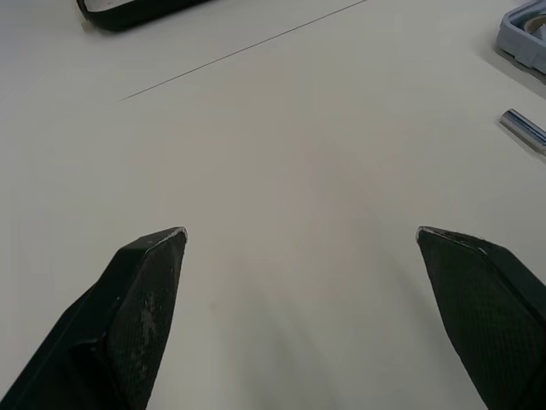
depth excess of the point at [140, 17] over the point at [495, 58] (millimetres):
88
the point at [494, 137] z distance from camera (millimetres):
211
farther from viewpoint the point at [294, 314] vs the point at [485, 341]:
point at [294, 314]
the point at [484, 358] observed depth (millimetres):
71
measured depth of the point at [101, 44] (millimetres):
337
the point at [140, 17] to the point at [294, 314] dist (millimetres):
340
